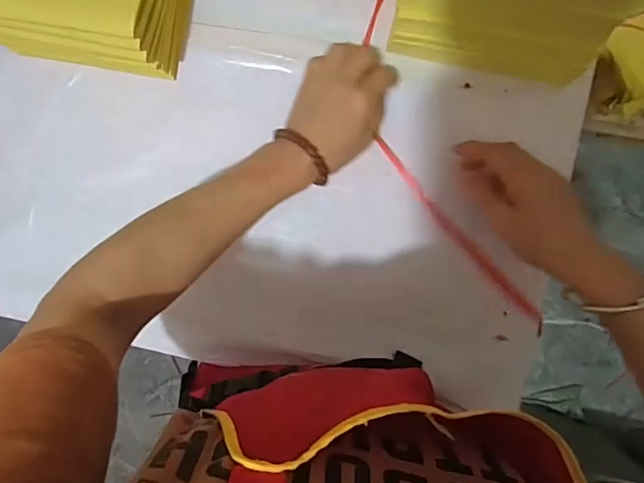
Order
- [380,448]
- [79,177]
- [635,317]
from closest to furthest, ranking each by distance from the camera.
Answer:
[380,448], [635,317], [79,177]

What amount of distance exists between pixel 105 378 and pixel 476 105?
386 mm

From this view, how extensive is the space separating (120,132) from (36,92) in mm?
96

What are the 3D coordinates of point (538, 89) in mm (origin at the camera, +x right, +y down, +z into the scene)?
(184, -134, 447)

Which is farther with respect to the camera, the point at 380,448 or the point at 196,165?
the point at 196,165

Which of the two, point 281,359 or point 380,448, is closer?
point 380,448

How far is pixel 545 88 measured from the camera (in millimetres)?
445

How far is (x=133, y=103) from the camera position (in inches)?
18.86

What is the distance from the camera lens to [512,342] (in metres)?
0.47

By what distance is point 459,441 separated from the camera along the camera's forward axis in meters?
0.28

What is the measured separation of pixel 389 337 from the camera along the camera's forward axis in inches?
19.44

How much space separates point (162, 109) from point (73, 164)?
0.12m

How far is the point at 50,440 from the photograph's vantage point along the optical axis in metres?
0.20

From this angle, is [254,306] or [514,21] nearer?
[514,21]

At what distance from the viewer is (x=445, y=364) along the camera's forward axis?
486 mm

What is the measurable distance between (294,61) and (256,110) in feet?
0.20

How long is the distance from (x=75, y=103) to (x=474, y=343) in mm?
461

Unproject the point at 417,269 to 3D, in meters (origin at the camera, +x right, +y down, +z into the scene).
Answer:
(0.086, 0.024, 0.479)

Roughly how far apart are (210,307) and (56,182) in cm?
21.7

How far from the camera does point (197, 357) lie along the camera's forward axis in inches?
18.76

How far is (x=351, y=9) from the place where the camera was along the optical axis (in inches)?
18.98

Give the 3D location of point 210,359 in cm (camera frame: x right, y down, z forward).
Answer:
(-11.3, 11.5, 48.1)

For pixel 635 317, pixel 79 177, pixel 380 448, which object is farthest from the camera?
pixel 79 177
